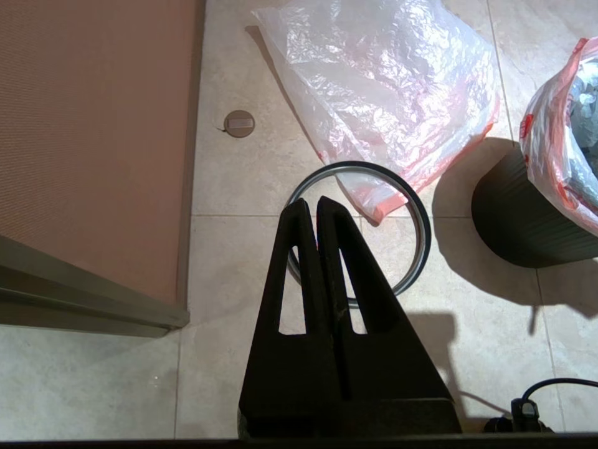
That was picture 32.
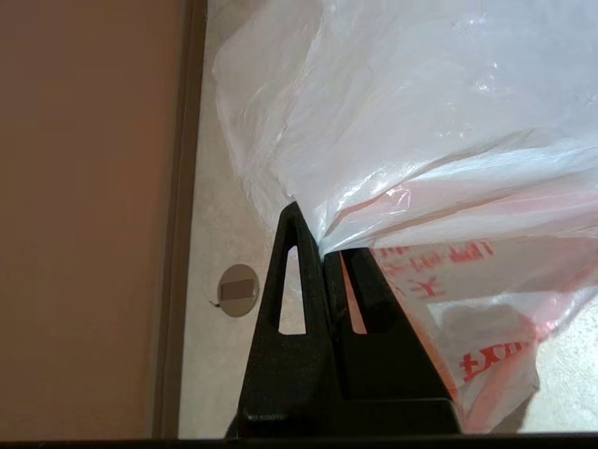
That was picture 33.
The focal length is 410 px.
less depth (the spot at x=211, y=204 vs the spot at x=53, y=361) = the spot at x=53, y=361
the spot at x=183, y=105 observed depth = 57 cm
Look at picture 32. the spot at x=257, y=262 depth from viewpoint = 71 cm
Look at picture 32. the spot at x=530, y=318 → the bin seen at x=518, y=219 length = 20 cm
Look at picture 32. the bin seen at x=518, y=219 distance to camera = 62 cm
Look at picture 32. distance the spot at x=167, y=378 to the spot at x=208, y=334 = 10 cm
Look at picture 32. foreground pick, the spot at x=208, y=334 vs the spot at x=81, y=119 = the spot at x=81, y=119
